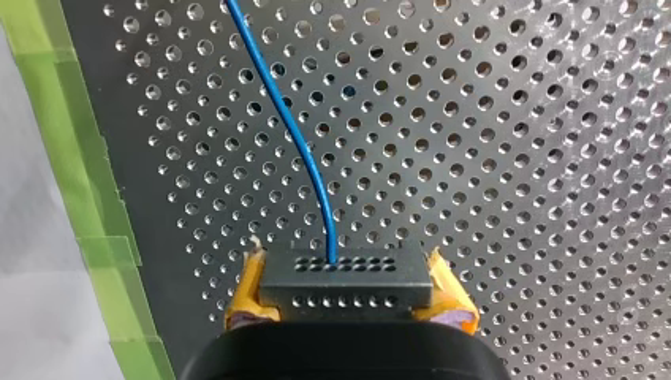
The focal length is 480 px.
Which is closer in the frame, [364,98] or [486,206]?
[364,98]

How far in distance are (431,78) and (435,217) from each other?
9.2 cm

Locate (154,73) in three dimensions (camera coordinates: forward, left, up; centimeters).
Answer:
(29.5, 11.3, 8.0)

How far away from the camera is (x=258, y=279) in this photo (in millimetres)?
128

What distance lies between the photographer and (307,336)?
0.269ft

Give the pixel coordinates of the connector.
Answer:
(345, 277)

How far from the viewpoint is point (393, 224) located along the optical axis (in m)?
0.326

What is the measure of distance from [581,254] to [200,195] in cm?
26.4

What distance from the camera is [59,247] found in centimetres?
35.2

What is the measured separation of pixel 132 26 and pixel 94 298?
0.676 ft

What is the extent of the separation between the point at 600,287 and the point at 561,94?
0.471 feet

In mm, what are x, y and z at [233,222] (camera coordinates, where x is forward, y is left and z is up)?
(332, 73, -13)

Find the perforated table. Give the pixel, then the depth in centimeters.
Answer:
(513, 159), 30.3 centimeters

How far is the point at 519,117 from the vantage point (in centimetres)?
29.2

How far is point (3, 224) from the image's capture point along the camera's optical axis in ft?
1.151

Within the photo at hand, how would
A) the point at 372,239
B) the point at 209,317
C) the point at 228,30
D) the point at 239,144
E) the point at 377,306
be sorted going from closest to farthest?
the point at 377,306 < the point at 228,30 < the point at 239,144 < the point at 372,239 < the point at 209,317

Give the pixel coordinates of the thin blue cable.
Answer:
(298,135)

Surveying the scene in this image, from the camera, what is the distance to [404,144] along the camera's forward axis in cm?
30.3

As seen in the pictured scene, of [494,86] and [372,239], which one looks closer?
[494,86]

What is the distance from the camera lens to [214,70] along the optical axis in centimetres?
29.1
